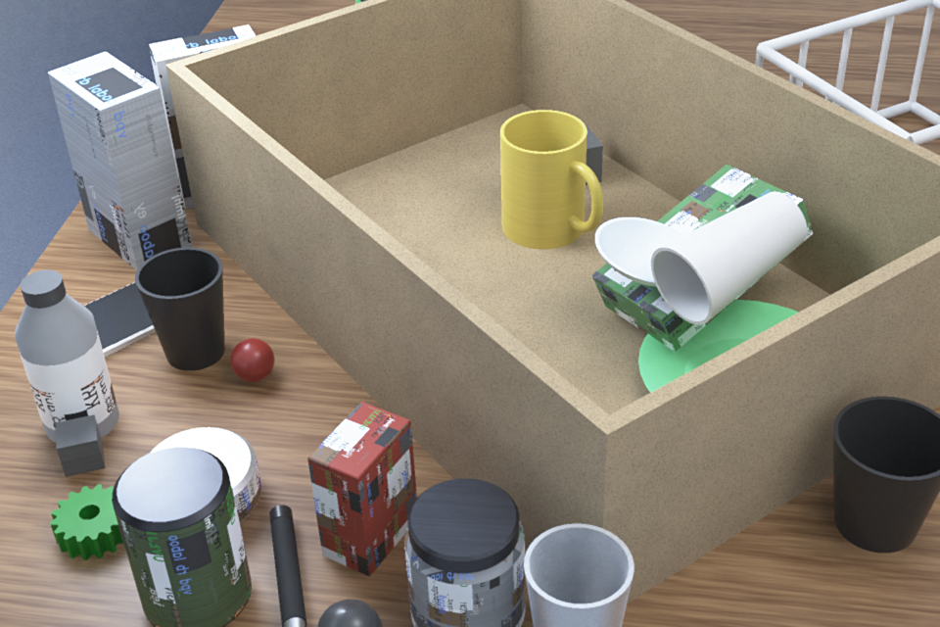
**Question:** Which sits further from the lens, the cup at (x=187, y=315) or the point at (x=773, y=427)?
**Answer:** cup at (x=187, y=315)

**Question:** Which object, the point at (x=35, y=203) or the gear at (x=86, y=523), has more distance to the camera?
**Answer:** point at (x=35, y=203)

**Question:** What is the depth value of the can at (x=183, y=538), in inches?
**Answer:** 31

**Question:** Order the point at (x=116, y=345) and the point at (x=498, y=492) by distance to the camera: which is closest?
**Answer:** point at (x=498, y=492)

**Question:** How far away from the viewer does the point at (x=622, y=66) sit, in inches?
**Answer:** 49

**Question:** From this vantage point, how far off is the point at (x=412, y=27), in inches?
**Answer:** 50

